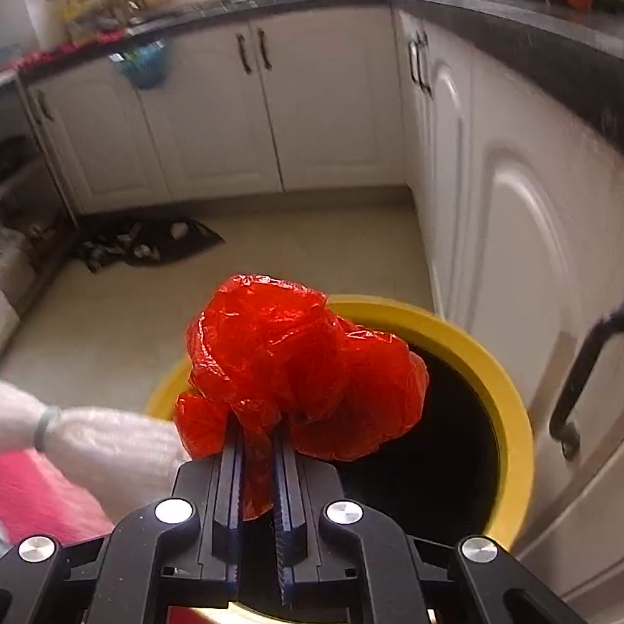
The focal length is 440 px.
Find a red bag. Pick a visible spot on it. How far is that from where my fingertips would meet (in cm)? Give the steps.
Where the fingertips would meet: at (260, 439), depth ≈ 12.9 cm
Red bag: at (270, 355), depth ≈ 10.9 cm
Ahead = object depth − fingertip depth = 10.9 − 12.9 = -2.0 cm
Right of the fingertips ≈ 0.2 cm
Down from the fingertips ≈ -2.7 cm
Total distance = √(ahead² + right² + down²) = √((-2.0)² + 0.2² + (-2.7)²) = 3.4 cm
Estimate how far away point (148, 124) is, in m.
1.333
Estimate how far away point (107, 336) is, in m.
1.210
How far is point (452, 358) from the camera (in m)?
0.305
